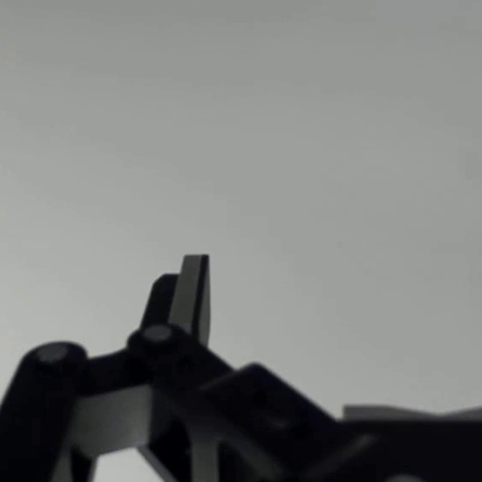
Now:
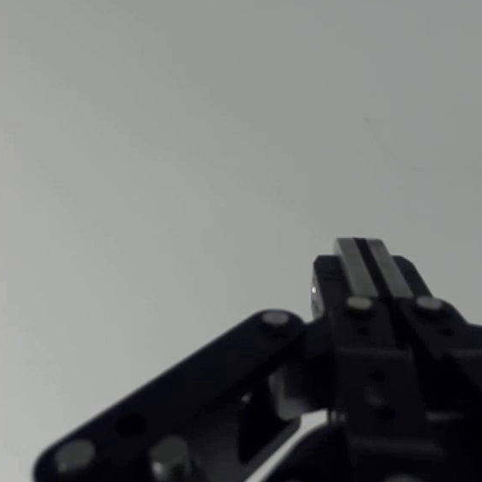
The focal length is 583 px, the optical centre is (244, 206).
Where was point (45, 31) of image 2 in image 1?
[68, 191]
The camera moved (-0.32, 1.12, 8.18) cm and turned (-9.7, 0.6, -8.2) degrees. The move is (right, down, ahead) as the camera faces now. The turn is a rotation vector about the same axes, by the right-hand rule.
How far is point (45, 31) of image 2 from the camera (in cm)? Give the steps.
In image 1: (68, 191)
Lens distortion: small
Corrected for the turn = (68, 191) rotated by (9.7, -0.6, 8.2) degrees = (68, 65)
Shift in y = 65 - 31 = 34 px
Pixels from centre = 65 - 206 = -141 px
Depth = (focal length × move down - pixels from centre × move ahead) / shift = (583 × 1.12 - (-141) × 8.18) / 34 = (652.96 - (-1153.38)) / 34 = 1806.34 / 34 = 53.1 cm
